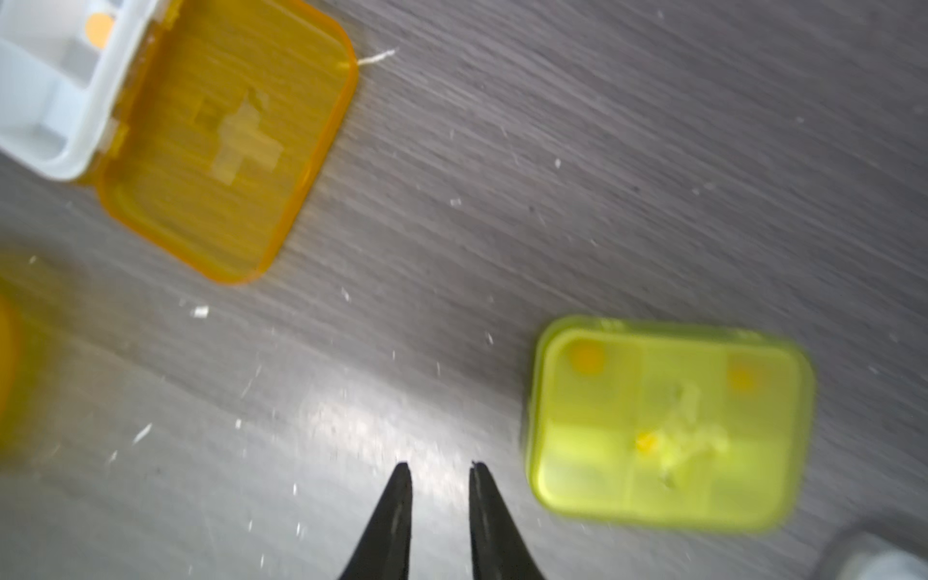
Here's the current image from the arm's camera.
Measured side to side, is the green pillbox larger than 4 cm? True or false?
True

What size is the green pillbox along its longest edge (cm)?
11.3

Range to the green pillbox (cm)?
13.1

